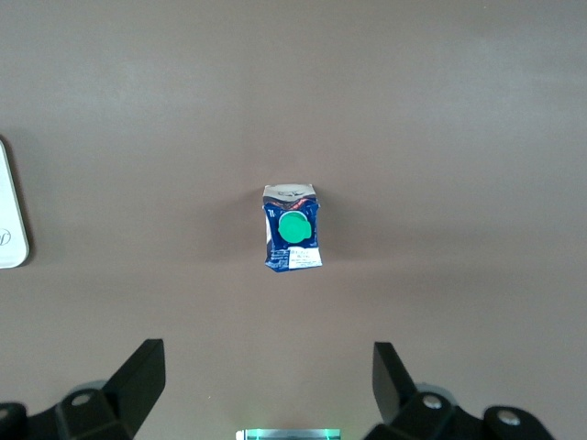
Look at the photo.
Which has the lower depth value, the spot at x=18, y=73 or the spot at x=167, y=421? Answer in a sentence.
The spot at x=18, y=73 is in front.
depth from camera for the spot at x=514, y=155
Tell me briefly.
Around 56.4 cm.
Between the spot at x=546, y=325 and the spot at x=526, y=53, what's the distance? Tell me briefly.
About 46.5 cm, straight-line.
